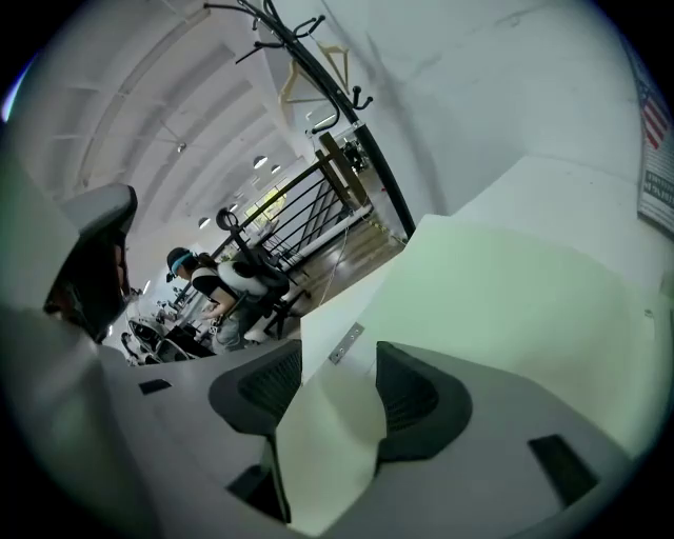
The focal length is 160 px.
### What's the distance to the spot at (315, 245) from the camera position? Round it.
Approximately 234 centimetres.

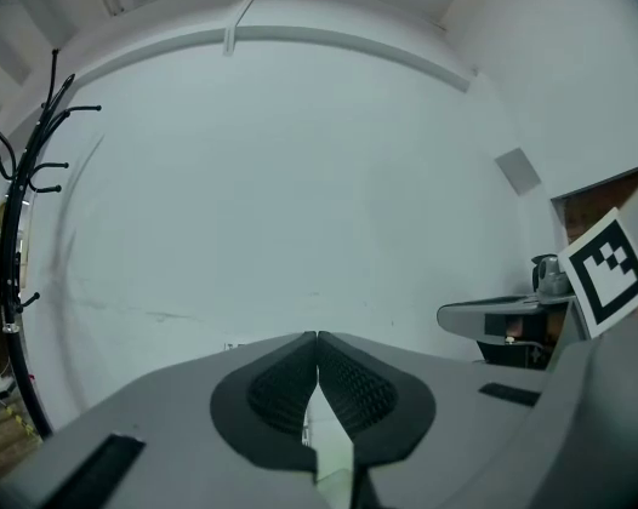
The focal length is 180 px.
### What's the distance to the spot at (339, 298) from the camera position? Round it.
Approximately 44 centimetres.

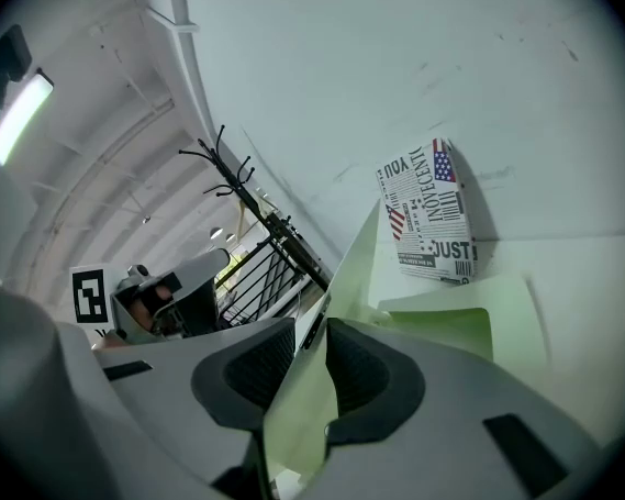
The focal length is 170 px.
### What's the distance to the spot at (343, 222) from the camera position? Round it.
Approximately 73 centimetres.

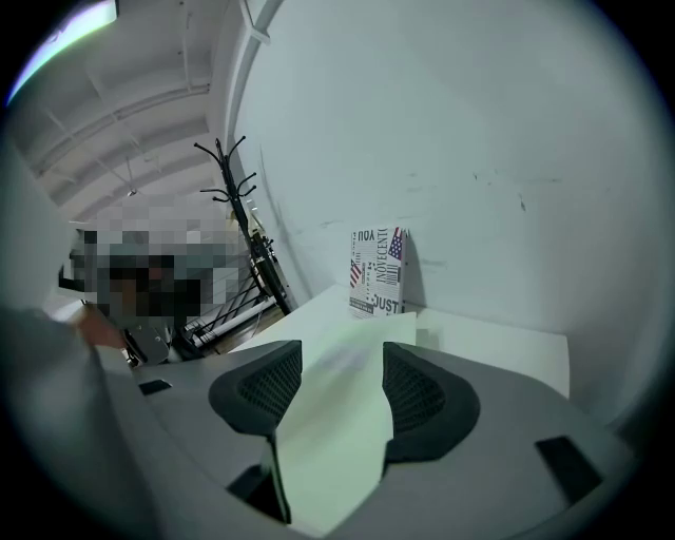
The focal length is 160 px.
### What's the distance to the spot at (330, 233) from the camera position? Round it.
Approximately 62 centimetres.

